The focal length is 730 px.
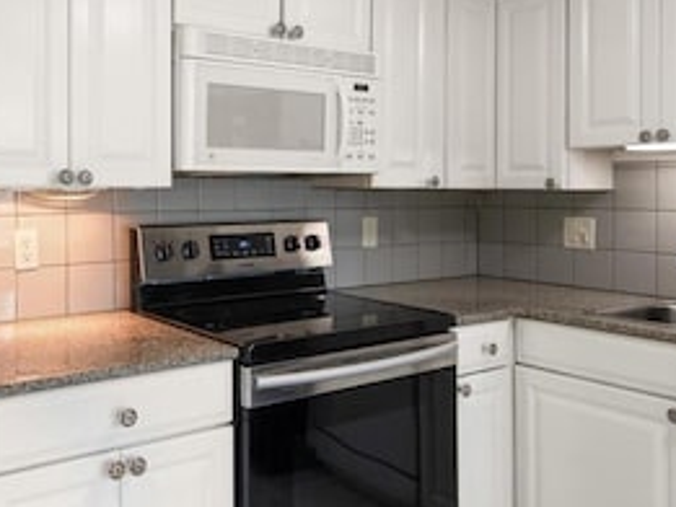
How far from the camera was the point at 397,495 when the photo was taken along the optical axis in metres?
2.16

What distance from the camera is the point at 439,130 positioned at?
273 cm

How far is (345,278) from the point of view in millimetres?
2861

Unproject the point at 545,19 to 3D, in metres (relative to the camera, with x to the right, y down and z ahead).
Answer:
(0.75, -0.88, 2.81)

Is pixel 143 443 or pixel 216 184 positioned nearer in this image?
pixel 143 443

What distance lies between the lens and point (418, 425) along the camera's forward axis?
2211 millimetres

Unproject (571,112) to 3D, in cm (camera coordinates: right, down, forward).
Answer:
(81, -52, 277)

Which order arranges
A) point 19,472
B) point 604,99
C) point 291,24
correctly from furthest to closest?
point 604,99, point 291,24, point 19,472

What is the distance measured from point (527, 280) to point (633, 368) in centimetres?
97

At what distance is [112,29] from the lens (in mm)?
1811

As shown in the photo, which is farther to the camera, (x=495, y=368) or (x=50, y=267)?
(x=495, y=368)

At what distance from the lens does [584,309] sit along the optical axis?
100 inches

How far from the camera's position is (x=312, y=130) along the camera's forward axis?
7.48 feet

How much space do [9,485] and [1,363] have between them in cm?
26

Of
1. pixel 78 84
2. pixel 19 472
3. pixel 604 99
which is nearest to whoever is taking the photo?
pixel 19 472

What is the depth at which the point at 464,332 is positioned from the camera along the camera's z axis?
2387 millimetres

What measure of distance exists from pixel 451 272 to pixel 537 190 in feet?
1.68

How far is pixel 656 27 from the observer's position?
2527 millimetres

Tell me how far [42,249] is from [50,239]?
0.12 ft

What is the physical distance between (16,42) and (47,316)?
0.83m

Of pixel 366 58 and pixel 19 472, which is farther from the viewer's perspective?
pixel 366 58

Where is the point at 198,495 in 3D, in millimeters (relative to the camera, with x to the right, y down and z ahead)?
(-341, 563, 1757)

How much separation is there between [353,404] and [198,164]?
0.77 metres
